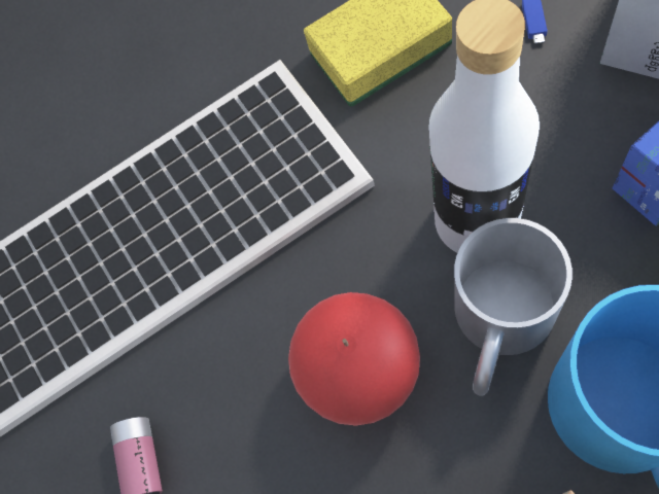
1. Is the camera closer to the battery at <135, 457> than to the plug at <534, 21>?
Yes
2. What's the depth to the sponge at <377, 42>, in centimetres?
Close to 59.3 centimetres.
3. Which is nearer to us in this shot, the bottle at <482, 126> or the spot at <394, 25>?
The bottle at <482, 126> sits closer.
4. In this picture, how far from the camera is the spot at <607, 172>, in centimetres?
56.8 centimetres from the camera.
5. Guess how far the spot at <235, 190> is from the lens. Measure in centimetres.
Estimated at 58.8 centimetres.
6. From where the camera is, is the spot at <650, 217> the more distant one compared to the spot at <474, 131>?
Yes
7. From where this photo was taken, how far away is the spot at <113, 304>, in centimetres?
The camera is 57.1 centimetres from the spot at <113, 304>.
